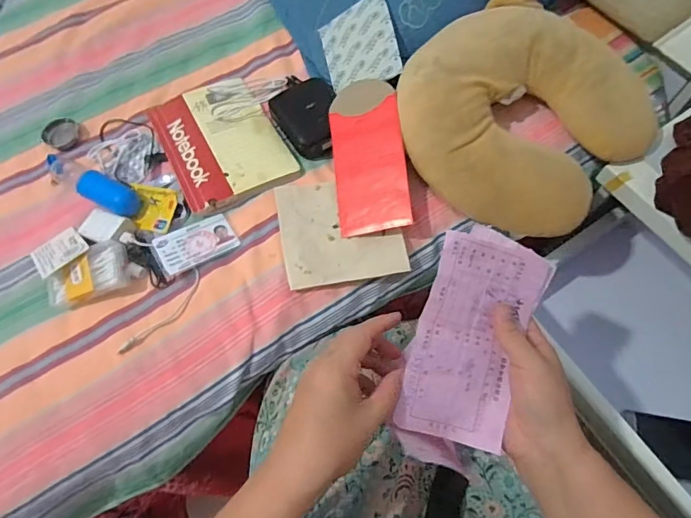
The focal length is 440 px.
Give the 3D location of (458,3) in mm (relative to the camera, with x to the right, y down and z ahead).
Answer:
(143, -322, 554)

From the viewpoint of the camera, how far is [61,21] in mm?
710

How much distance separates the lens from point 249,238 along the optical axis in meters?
0.51

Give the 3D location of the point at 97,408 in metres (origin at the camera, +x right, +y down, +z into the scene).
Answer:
(-0.256, 0.154, 0.453)

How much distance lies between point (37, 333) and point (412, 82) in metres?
0.50

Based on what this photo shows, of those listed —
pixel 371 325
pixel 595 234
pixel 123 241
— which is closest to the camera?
pixel 371 325

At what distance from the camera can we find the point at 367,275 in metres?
0.50

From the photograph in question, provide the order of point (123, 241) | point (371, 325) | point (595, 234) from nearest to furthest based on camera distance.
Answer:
point (371, 325) → point (123, 241) → point (595, 234)

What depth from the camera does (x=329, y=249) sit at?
1.668 ft

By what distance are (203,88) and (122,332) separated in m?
0.35

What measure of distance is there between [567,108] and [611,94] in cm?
4.7

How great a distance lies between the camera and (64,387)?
0.45 meters

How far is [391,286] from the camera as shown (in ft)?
1.72

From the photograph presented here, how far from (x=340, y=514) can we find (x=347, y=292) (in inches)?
8.62

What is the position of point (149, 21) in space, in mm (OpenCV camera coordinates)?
(-305, -370, 684)

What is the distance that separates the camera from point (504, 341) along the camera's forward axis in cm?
35.2

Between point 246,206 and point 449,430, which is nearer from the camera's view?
point 449,430

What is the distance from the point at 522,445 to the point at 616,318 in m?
0.40

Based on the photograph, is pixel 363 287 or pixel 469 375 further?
pixel 363 287

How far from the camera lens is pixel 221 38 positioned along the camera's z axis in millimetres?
653

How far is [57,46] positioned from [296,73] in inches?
14.57

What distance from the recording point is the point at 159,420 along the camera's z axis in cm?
46.4

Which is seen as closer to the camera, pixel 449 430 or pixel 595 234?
pixel 449 430
